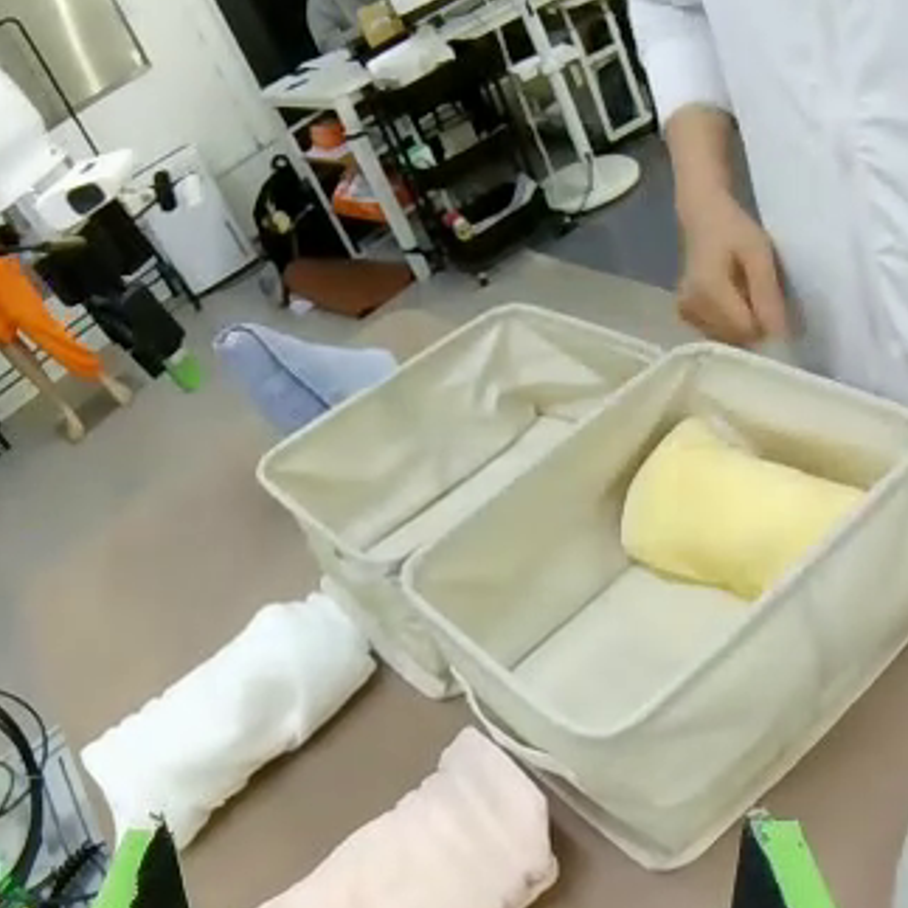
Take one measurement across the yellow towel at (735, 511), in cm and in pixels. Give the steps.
True span ~ 9.1 cm
Edges: (705, 582), (759, 459)
Span in pixels = sqrt((759 - 705)**2 + (582 - 459)**2) = 134 px
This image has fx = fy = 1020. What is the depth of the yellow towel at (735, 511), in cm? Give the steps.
Distance = focal length * true span / span in pixels = 1020 * 9.1 / 134 = 69.3 cm
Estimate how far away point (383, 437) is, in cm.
86.2
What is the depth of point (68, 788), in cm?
104.6
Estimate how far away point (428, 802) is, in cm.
58.1
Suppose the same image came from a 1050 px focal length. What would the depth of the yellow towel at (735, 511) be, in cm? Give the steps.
Distance = focal length * true span / span in pixels = 1050 * 9.1 / 134 = 71.3 cm
